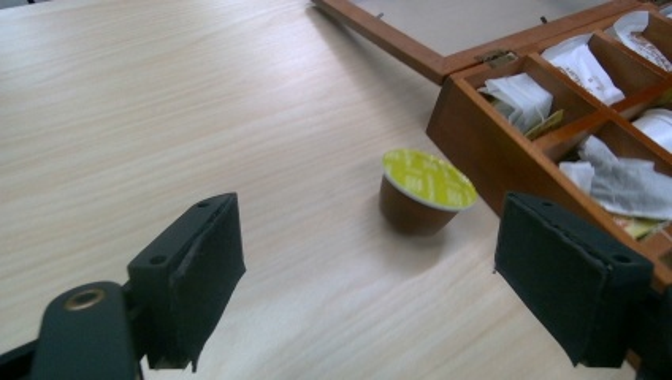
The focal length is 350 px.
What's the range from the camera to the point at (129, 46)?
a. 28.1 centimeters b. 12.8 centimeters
a
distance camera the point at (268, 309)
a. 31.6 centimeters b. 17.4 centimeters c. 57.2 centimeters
b
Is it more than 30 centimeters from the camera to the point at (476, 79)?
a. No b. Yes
a
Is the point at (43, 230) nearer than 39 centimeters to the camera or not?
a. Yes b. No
a
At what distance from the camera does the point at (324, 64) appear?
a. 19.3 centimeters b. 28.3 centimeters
b
